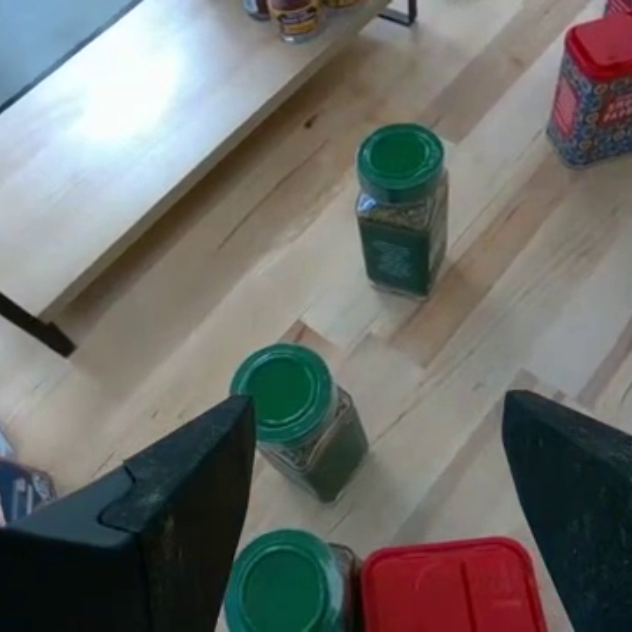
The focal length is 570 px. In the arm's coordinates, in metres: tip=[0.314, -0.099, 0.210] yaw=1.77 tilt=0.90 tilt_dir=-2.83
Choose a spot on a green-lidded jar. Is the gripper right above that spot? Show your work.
Green-lidded jar: at (283, 588)
Where the gripper would land: (395, 544)
Offset right in the picture ≈ -0.039 m
Offset up in the picture ≈ -0.019 m
Picture right, in the arm's axes = (cos(yaw), sin(yaw)) = (cos(1.77), sin(1.77)) = (-0.198, 0.980)
Picture up, in the arm's axes = (-sin(yaw), cos(yaw)) = (-0.980, -0.198)
Move = offset right * picture right + offset up * picture up = -0.039 * (-0.198, 0.980) + (-0.019) * (-0.980, -0.198) = (0.026, -0.034) m
Goal = tip + move = (0.314, -0.099) + (0.026, -0.034) = (0.340, -0.133) m
Length of the move = sqrt(0.026^2 + (-0.034)^2) = 0.043 m
Lined up (within 0.02 m)? 0.043 >= 0.02, so no
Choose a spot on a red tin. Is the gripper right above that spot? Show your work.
Red tin: at (457, 588)
Where the gripper would land: (395, 544)
Offset right in the picture ≈ 0.022 m
Offset up in the picture ≈ -0.017 m
Picture right, in the arm's axes = (cos(yaw), sin(yaw)) = (cos(1.77), sin(1.77)) = (-0.198, 0.980)
Picture up, in the arm's axes = (-sin(yaw), cos(yaw)) = (-0.980, -0.198)
Move = offset right * picture right + offset up * picture up = 0.022 * (-0.198, 0.980) + (-0.017) * (-0.980, -0.198) = (0.012, 0.025) m
Goal = tip + move = (0.314, -0.099) + (0.012, 0.025) = (0.326, -0.074) m
Length of the move = sqrt(0.012^2 + 0.025^2) = 0.028 m
Lined up (within 0.02 m)? 0.028 >= 0.02, so no
